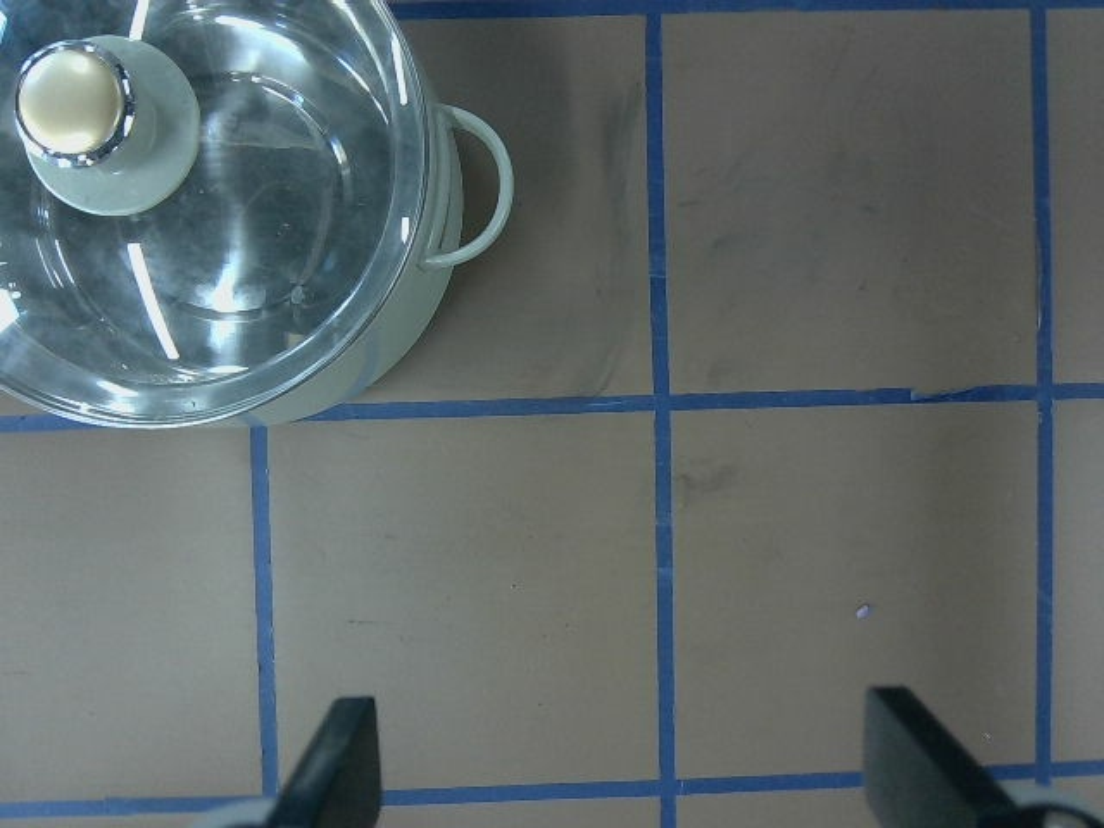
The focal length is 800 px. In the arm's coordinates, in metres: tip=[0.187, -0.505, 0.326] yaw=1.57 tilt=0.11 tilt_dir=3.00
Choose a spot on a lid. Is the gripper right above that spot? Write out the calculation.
Lid: pixel (185, 309)
Where the gripper would land: (570, 519)
Gap right in the picture ≈ -0.184 m
Gap up in the picture ≈ 0.115 m
Picture right, in the arm's axes = (cos(yaw), sin(yaw)) = (cos(1.57), sin(1.57)) = (0.001, 1.000)
Picture up, in the arm's axes = (-sin(yaw), cos(yaw)) = (-1.000, 0.001)
Move = gap right · picture right + gap up · picture up = -0.184 · (0.001, 1.000) + 0.115 · (-1.000, 0.001) = (-0.115, -0.184) m
New position = tip + move = (0.187, -0.505) + (-0.115, -0.184) = (0.072, -0.689) m
Length of the move = √((-0.115)² + (-0.184)²) = 0.217 m
Lined up (within 0.02 m)? 0.217 ≥ 0.02, so no
